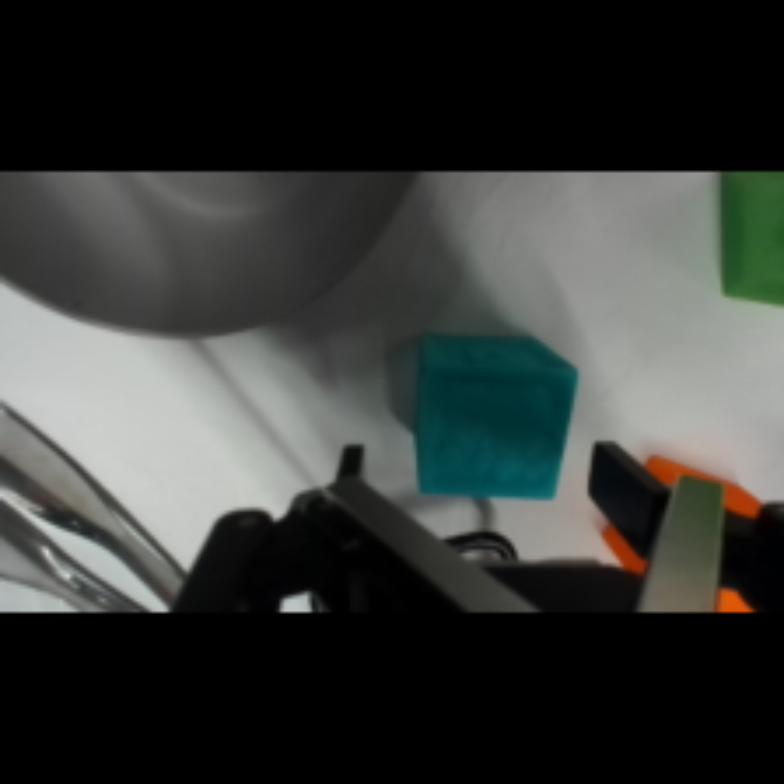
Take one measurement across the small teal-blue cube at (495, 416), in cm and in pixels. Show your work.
True size ≈ 5.7 cm
Edges: (417, 412), (567, 420)
Size in pixels = √((567 - 417)² + (420 - 412)²) = 150 px
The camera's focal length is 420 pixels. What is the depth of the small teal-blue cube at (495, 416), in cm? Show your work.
Distance = focal length × true size / size in pixels = 420 × 5.7 / 150 = 16.0 cm
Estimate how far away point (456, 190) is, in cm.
18.2
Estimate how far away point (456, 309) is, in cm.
19.9
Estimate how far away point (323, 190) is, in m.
0.17
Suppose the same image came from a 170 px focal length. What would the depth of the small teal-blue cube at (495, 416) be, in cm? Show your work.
Distance = focal length × true size / size in pixels = 170 × 5.7 / 150 = 6.5 cm
